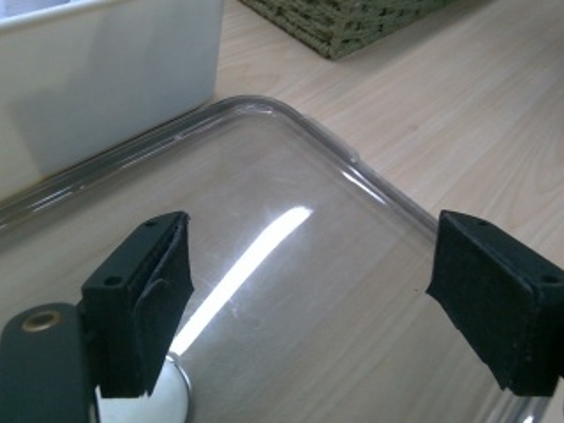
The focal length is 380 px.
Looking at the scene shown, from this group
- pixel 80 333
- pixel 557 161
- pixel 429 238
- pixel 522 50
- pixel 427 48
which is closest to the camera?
pixel 80 333

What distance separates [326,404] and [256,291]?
51 mm

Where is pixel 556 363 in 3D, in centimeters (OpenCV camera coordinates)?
(5.0, 2.8, 7.1)

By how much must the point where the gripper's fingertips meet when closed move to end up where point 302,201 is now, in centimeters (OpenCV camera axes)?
(0.2, -1.2, 7.9)

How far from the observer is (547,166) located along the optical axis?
0.803 feet

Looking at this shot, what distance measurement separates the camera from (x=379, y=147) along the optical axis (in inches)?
9.02

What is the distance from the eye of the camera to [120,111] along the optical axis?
17.6 cm

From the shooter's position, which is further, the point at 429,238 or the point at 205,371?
the point at 429,238

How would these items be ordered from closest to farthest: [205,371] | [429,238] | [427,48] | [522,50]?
[205,371]
[429,238]
[427,48]
[522,50]

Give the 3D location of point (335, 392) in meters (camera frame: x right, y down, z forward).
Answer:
(0.020, 0.067, 0.142)

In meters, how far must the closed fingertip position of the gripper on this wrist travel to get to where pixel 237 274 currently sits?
0.060

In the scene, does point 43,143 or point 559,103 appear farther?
point 559,103

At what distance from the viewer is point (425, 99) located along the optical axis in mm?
266

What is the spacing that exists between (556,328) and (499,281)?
0.012 metres

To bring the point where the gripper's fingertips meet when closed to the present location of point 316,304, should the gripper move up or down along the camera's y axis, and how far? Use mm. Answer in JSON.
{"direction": "down", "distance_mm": 32}

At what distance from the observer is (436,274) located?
0.330ft

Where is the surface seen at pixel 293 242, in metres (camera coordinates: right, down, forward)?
(0.005, 0.014, 0.178)

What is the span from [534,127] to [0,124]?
310 millimetres

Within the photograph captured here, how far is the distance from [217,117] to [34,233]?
0.110 m

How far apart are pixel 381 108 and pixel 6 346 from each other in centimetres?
23.9

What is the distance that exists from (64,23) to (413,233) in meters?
0.172

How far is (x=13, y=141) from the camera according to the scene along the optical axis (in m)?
0.147

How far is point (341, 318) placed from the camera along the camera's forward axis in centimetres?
16.0

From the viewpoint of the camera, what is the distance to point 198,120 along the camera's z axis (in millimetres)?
212

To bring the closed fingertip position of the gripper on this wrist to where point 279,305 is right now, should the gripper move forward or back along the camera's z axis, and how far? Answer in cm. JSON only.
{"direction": "forward", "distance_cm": 4.5}

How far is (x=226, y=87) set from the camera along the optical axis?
0.239 m

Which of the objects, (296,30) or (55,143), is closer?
(55,143)
